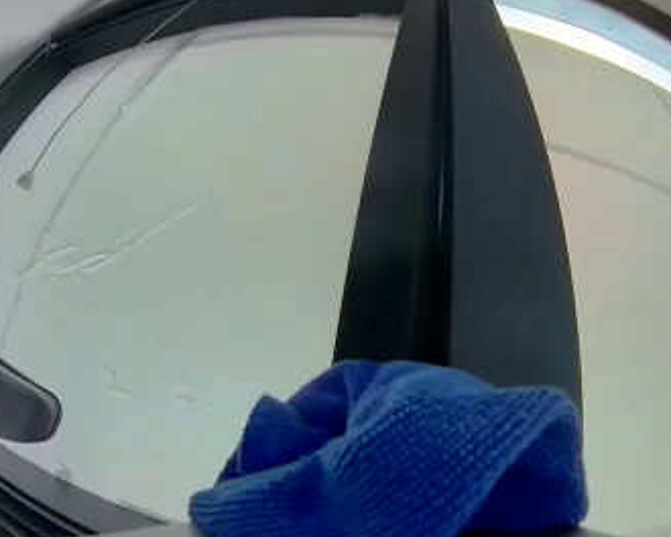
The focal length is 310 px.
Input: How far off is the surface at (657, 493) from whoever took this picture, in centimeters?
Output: 11.7 cm.
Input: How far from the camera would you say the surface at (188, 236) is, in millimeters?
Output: 281 mm.
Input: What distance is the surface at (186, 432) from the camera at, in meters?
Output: 0.195 m.
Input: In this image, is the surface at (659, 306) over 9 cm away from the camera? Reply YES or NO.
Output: YES.
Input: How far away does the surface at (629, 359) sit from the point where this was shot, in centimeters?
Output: 17.8 cm.
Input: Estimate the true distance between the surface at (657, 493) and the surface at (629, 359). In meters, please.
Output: 0.120 m.
